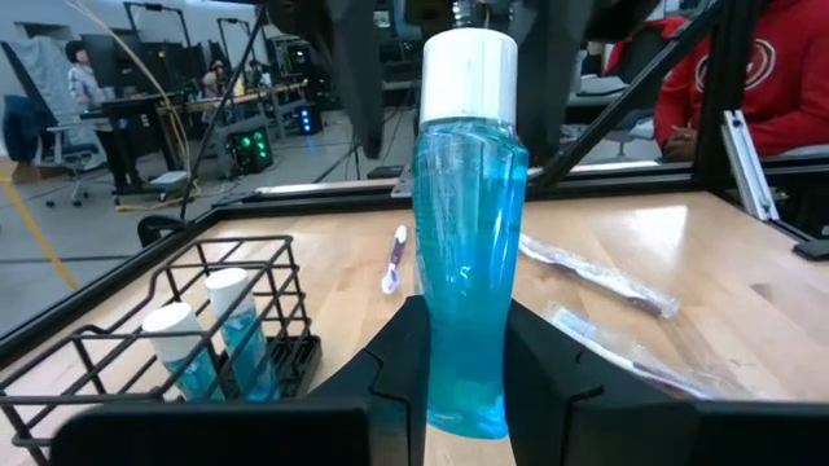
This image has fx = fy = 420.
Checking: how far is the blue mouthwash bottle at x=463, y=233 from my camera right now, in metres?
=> 0.089 m
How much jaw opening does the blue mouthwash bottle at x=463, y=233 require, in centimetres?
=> 2.3 cm
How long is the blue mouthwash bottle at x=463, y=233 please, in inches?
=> 3.5 in
